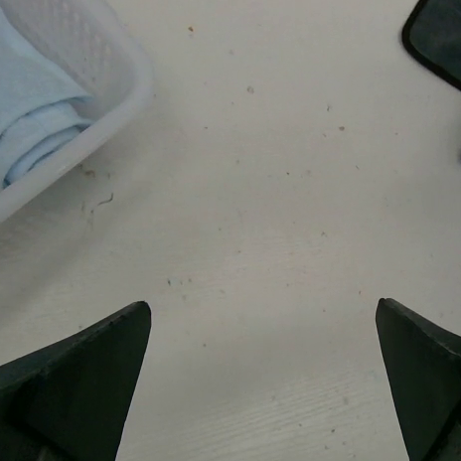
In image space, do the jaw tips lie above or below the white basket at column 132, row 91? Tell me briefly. In the camera image, the jaw tips are below the white basket at column 132, row 91.
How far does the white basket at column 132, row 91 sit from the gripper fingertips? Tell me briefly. Measured from the fingertips, the white basket at column 132, row 91 is 7.7 inches away.
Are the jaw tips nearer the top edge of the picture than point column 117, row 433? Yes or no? Yes.
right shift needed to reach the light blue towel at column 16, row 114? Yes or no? no
